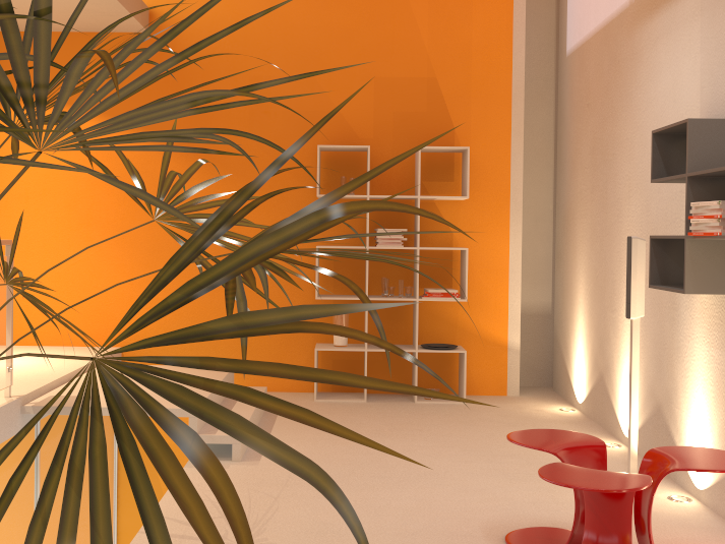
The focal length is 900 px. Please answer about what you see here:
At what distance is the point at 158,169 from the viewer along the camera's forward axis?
24.1 feet

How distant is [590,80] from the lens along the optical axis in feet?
21.9

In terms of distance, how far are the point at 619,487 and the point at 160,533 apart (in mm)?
2351

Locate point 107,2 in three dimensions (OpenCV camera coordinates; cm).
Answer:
(-183, -193, 636)

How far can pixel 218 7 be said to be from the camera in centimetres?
732

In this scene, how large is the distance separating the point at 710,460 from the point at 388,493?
5.37 feet

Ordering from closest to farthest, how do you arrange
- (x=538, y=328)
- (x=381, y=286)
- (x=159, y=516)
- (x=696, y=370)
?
(x=159, y=516), (x=696, y=370), (x=381, y=286), (x=538, y=328)

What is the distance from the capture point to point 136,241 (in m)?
7.38

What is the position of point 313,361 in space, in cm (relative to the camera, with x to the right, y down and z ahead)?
(-40, 74, 744)

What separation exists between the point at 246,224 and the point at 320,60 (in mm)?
4461

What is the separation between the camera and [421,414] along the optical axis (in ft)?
21.8

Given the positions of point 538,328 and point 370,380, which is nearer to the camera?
point 370,380

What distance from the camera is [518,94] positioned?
291 inches

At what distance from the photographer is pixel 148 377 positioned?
1.29m

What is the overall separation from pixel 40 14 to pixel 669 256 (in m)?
3.79

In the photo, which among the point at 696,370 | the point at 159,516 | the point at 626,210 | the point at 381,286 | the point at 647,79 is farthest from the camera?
the point at 381,286

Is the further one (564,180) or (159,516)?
(564,180)

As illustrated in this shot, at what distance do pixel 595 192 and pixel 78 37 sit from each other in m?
4.30

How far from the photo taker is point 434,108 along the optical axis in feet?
24.2

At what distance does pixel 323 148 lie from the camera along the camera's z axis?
7.13 m

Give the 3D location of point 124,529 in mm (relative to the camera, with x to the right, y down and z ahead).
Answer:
(-1978, 2137, 7476)

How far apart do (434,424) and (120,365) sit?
512cm

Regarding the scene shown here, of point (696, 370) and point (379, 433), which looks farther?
point (379, 433)
